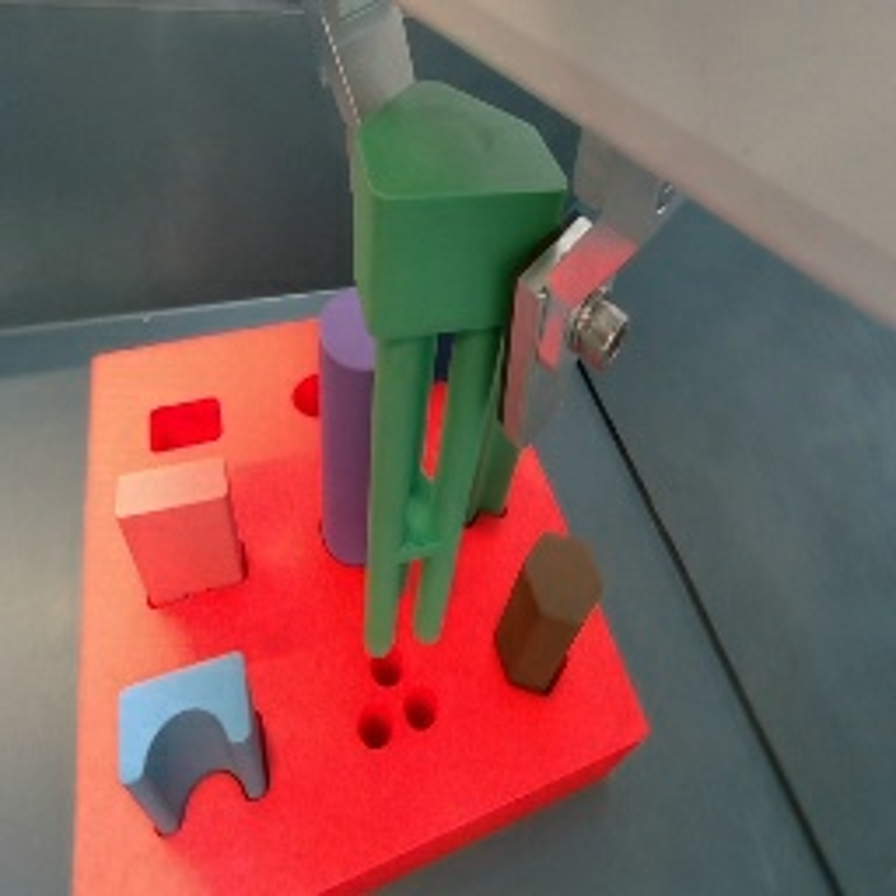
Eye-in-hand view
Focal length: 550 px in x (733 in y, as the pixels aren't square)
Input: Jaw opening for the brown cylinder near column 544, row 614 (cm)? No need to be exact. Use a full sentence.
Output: For the brown cylinder near column 544, row 614, the width is 3cm.
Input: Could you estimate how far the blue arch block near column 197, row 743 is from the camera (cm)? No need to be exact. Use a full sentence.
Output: The blue arch block near column 197, row 743 lies at roughly 19cm from the camera.
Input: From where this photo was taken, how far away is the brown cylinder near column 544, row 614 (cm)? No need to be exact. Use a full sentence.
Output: The range from the camera to the brown cylinder near column 544, row 614 is 21cm.
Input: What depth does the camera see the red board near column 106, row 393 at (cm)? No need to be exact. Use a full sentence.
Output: Looking through the camera, the red board near column 106, row 393 is about 29cm away.
